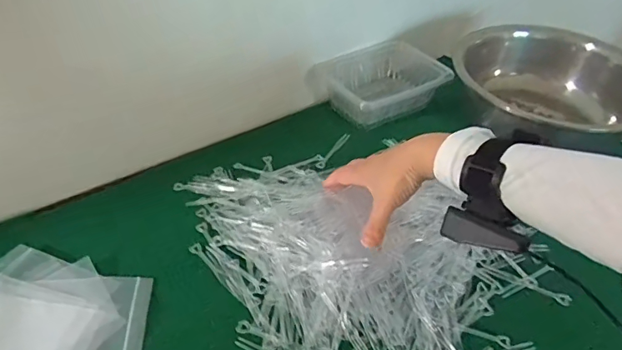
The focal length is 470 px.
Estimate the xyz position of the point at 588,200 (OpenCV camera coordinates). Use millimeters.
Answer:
(196, 18, 333)

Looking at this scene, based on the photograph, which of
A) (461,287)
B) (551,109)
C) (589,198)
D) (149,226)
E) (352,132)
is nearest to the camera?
(589,198)

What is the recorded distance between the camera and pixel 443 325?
1.422 feet

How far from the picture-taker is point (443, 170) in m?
0.418

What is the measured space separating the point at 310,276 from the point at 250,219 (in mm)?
101

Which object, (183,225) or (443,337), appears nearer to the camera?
(443,337)

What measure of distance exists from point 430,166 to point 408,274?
0.371ft

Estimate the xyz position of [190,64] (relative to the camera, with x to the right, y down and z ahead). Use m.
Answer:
(-0.247, -0.226, 0.966)

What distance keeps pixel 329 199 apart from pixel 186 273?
0.564 ft

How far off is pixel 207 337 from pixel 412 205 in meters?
0.258

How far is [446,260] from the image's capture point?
19.27 inches

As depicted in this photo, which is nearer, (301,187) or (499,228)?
(499,228)

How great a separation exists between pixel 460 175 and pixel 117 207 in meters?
0.377

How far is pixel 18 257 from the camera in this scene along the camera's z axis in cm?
46.5

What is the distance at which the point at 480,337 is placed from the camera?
0.430 metres

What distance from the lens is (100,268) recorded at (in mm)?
468

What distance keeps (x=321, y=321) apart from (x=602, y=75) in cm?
54.2

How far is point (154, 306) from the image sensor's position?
1.460ft

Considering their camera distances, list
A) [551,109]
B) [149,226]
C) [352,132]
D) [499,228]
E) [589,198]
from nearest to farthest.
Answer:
[589,198], [499,228], [149,226], [352,132], [551,109]

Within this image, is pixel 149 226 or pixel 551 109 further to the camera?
pixel 551 109

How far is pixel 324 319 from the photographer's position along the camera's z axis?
0.433m

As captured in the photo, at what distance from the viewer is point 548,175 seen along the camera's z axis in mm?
352

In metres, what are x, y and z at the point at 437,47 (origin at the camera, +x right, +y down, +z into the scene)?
(0.215, -0.216, 0.802)
